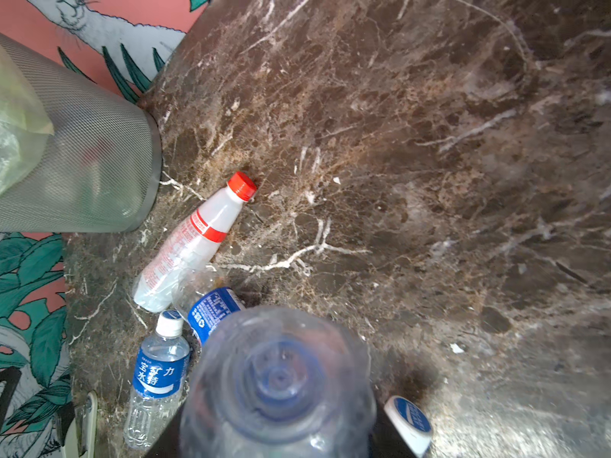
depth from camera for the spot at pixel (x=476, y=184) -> approx. 20.0 cm
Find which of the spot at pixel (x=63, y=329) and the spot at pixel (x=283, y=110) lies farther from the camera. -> the spot at pixel (x=63, y=329)
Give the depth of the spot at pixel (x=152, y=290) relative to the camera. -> approx. 29.5 cm
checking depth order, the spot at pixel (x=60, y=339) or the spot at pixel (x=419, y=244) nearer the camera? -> the spot at pixel (x=419, y=244)
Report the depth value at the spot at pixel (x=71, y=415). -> approx. 42.9 cm
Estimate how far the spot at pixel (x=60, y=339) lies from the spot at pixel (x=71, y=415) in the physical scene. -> approx. 25.0 cm
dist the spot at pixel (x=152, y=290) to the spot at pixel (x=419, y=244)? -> approx. 29.5 cm
